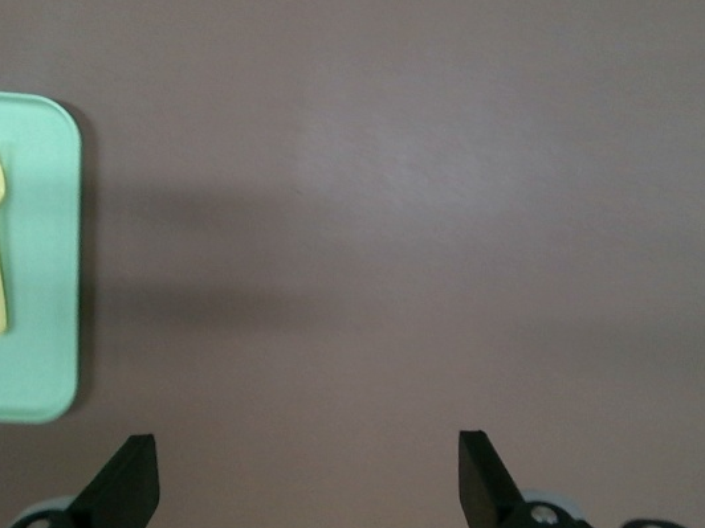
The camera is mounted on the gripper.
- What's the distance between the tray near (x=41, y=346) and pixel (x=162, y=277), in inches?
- The actual distance between the tray near (x=41, y=346) and pixel (x=162, y=277) is close to 4.6 inches.
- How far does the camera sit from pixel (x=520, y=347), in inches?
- The camera depth at pixel (x=520, y=347) is 18.0 inches.
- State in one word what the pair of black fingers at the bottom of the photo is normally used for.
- Gripping
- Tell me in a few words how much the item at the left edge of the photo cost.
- Can't tell from the photo.
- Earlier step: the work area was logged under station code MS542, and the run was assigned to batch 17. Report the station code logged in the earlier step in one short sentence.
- The station code was MS542.
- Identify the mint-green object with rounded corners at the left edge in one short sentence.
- It looks like a shallow plastic tray.
